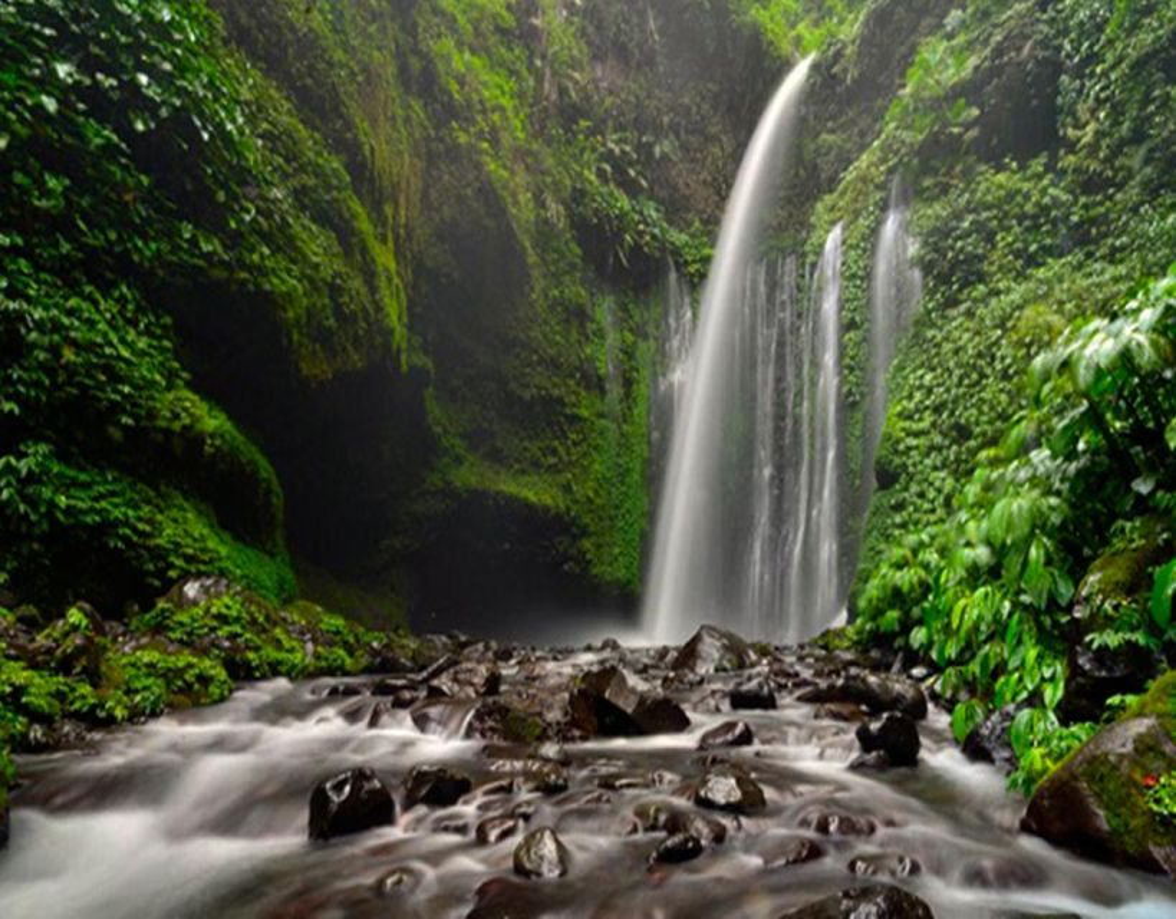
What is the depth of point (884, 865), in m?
2.87
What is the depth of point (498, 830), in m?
3.21
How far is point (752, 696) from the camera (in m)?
5.78
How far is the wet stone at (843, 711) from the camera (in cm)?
521.5
